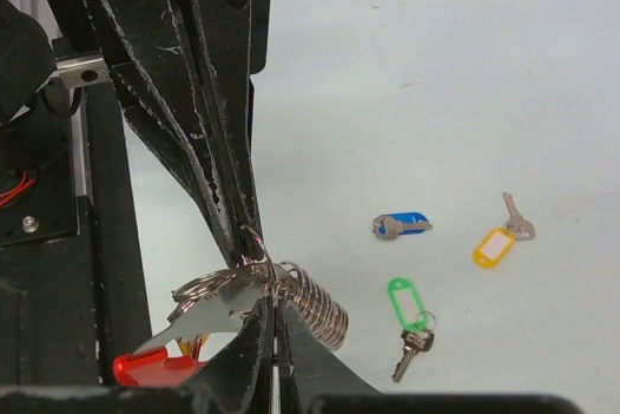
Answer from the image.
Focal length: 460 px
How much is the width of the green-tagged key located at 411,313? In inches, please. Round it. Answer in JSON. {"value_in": 1}
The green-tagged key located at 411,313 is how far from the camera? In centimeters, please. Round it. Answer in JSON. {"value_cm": 38}
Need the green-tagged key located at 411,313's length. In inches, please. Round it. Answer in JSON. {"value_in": 2}
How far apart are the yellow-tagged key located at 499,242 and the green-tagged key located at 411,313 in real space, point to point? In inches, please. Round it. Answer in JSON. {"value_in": 4}
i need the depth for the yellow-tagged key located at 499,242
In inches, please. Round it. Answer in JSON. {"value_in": 16}
